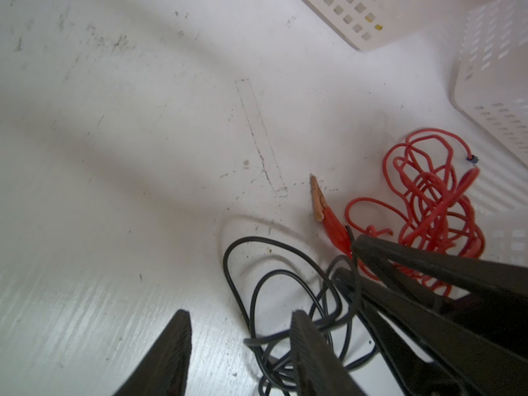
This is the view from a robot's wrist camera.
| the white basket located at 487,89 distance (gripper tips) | 29.9 cm |
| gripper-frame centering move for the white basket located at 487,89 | right 23.6 cm, up 8.0 cm |
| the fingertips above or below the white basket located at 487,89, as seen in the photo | below |
